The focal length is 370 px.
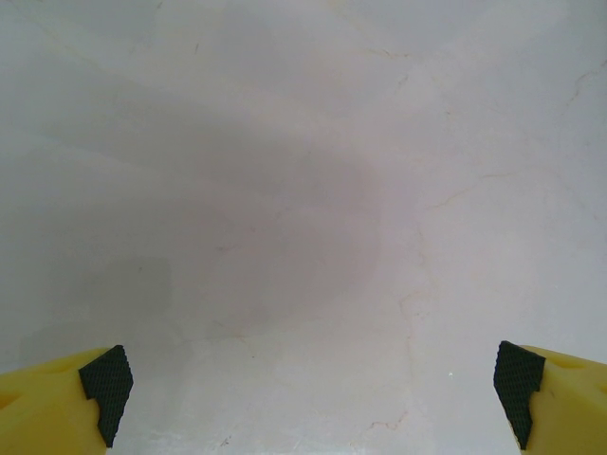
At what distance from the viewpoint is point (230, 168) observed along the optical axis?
6.36 inches

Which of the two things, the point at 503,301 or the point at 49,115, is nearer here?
the point at 49,115

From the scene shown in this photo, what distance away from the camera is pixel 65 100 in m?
0.139

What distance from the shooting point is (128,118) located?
0.483 ft

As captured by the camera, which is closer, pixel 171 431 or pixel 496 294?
pixel 171 431

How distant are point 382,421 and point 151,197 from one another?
14.5 cm

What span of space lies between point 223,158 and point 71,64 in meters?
0.066

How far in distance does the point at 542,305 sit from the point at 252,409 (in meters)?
0.190

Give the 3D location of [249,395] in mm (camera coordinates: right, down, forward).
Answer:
(-22, 69, 151)

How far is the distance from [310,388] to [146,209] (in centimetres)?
10.2

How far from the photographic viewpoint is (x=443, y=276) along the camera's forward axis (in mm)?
202

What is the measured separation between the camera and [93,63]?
145 millimetres

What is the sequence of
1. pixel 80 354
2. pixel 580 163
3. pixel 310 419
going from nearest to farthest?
1. pixel 80 354
2. pixel 310 419
3. pixel 580 163

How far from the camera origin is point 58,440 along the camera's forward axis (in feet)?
0.230

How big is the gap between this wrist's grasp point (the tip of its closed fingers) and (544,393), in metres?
0.051

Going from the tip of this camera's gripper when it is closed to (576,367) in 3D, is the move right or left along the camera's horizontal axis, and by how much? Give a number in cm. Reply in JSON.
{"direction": "right", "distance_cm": 5.4}

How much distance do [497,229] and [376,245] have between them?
0.090 meters

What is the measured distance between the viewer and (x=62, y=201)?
0.440 feet

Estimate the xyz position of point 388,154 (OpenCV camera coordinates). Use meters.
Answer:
(0.045, -0.038, 0.198)

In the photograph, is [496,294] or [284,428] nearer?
[284,428]

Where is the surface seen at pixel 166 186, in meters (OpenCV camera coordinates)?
(-0.055, -0.016, 0.150)

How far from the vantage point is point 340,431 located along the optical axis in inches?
6.50

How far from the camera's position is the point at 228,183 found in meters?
0.160

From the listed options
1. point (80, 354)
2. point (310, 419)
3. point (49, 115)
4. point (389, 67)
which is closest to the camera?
point (80, 354)

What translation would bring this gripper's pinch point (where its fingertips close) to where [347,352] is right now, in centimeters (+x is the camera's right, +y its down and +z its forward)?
(1.9, 2.3, 7.9)

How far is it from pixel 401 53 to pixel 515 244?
134 millimetres

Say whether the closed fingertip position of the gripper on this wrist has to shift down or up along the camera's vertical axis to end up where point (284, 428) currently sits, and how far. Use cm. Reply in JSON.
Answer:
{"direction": "down", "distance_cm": 5.0}
